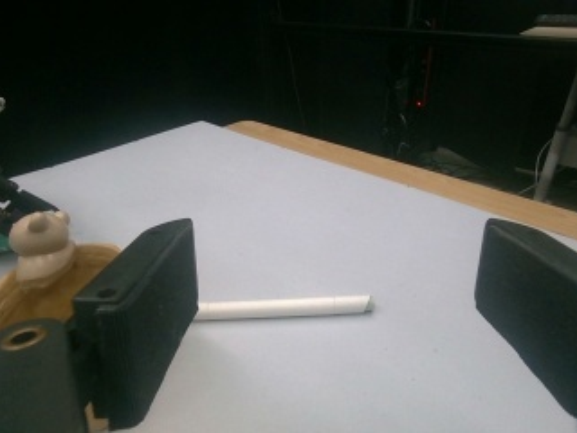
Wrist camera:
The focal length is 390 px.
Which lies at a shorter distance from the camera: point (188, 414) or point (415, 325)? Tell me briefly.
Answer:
Out of point (188, 414) and point (415, 325), closest to the camera is point (188, 414).
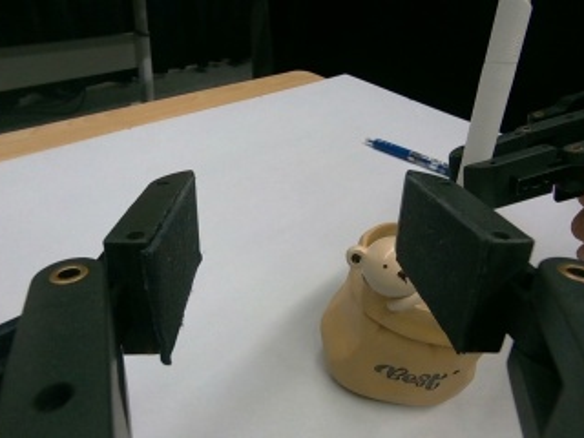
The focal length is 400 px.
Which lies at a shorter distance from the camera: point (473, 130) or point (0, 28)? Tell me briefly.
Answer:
Out of point (473, 130) and point (0, 28), closest to the camera is point (473, 130).
